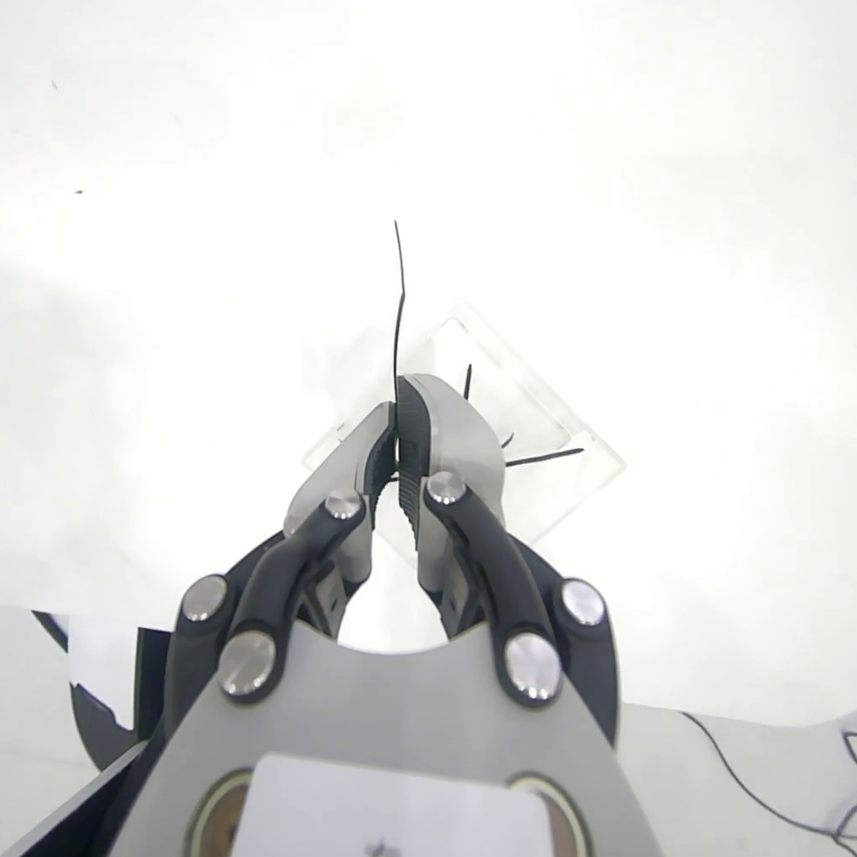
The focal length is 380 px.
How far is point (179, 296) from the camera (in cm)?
19.3
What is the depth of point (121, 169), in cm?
18.5
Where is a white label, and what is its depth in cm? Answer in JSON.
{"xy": [308, 815], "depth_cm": 4.3}
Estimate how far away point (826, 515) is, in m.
0.188
